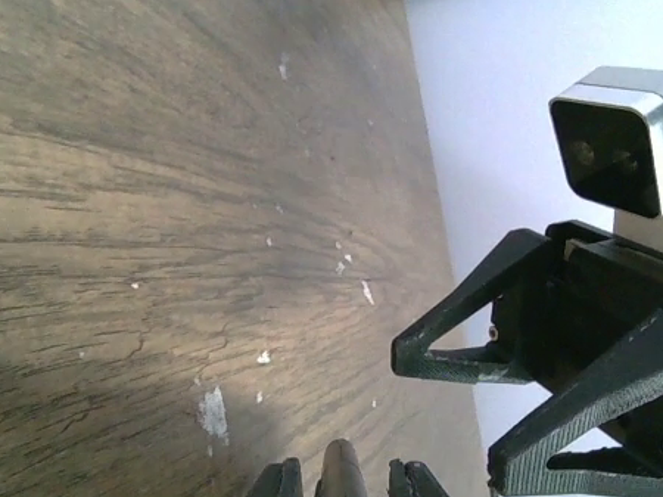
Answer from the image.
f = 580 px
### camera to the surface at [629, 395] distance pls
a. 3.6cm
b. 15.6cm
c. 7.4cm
b

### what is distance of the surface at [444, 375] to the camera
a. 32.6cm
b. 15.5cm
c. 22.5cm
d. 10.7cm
c

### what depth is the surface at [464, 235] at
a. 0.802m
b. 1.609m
a

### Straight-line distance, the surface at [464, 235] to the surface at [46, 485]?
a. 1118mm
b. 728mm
b

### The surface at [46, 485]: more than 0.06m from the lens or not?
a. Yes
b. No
a

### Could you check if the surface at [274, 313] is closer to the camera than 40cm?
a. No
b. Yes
b

